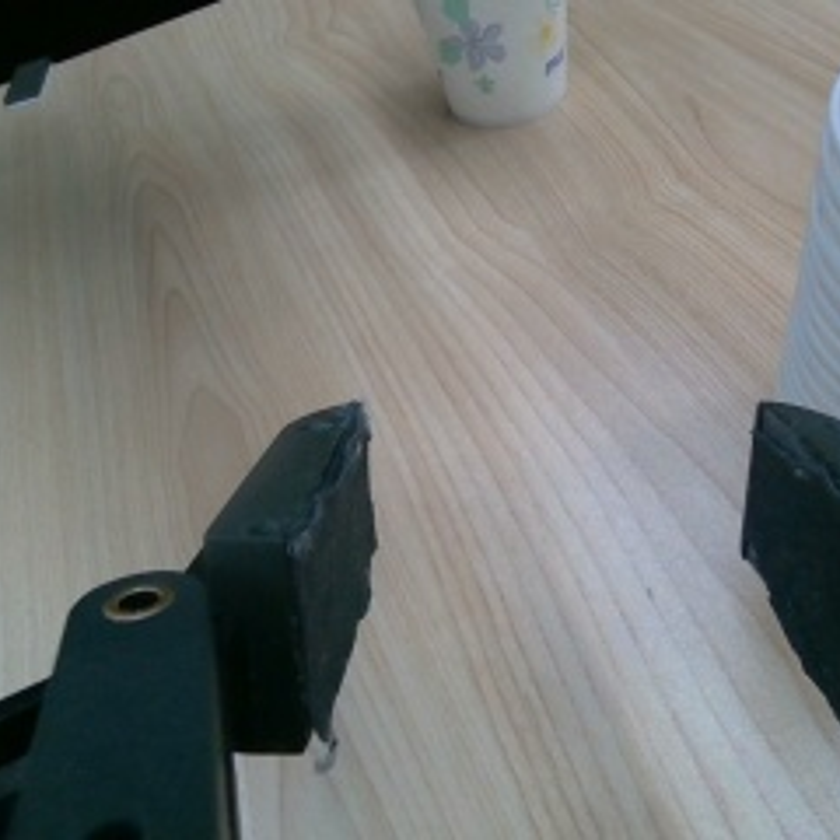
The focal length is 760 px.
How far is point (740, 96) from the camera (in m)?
0.313
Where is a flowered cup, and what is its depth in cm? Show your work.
Location: (498, 40)
Edge pixels: (439, 63), (565, 63)
Apparent size = 565 − 439 = 126 px
True size ≈ 5.2 cm
Distance = focal length × true size ÷ apparent size = 760 × 5.2 ÷ 126 = 31.4 cm
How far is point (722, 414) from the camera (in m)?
0.219
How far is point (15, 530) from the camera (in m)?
0.241
